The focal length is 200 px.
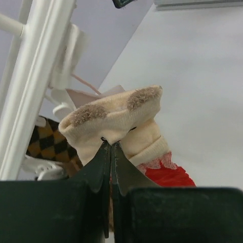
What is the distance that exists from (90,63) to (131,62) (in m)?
0.14

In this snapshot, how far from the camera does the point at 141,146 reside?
0.15 meters

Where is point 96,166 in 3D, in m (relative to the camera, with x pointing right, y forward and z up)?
(-0.012, 0.095, -0.022)

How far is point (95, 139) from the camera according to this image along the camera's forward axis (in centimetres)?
14.0

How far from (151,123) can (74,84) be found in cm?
54.0

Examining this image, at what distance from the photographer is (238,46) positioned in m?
0.52

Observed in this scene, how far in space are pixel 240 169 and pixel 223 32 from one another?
38.0cm

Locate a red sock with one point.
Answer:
[165, 174]

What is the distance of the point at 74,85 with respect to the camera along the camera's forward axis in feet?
2.12

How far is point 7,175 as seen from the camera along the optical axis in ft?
0.52

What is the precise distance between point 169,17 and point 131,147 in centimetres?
68.8

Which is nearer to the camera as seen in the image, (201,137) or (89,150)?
(89,150)

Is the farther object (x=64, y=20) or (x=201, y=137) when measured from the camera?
(x=201, y=137)

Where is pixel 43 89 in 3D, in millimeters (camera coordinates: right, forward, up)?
(-60, 148, 24)

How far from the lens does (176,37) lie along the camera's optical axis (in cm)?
64.1

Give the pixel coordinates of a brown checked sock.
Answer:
(46, 143)

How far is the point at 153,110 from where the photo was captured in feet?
0.46

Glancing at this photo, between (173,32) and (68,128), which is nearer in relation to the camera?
(68,128)

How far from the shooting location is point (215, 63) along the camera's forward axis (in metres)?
0.54
